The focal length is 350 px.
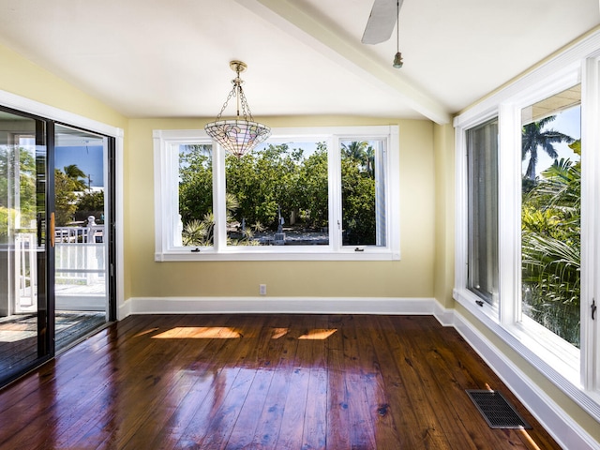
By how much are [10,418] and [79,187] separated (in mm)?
2064

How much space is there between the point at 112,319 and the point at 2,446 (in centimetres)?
207

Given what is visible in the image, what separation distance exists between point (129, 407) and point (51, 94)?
101 inches

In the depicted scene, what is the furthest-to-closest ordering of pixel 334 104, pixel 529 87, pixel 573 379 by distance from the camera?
pixel 334 104, pixel 529 87, pixel 573 379

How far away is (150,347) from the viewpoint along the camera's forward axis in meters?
3.21

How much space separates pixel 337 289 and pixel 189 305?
1.80m

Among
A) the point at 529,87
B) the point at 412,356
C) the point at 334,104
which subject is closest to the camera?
the point at 529,87

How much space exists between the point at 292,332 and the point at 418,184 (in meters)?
2.19

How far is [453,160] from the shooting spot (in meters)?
3.59

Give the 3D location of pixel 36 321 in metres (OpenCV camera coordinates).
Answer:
(-2.17, 0.79, 2.85)

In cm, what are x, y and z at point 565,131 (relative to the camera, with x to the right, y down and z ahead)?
(160, -56, 208)

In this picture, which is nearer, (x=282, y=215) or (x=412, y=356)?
(x=412, y=356)

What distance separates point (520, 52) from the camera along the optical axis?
6.89ft

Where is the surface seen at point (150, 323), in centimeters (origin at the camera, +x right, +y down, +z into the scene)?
(-166, 110, 383)

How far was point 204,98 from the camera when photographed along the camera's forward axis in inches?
134

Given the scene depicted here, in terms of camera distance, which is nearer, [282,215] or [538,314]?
[538,314]

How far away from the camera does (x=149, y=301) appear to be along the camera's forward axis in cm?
419

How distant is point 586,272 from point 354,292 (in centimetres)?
253

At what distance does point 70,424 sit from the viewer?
6.86 feet

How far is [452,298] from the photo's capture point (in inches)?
145

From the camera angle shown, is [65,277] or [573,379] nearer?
[573,379]

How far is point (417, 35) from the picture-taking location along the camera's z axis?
2094mm

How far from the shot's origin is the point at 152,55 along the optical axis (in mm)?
2564
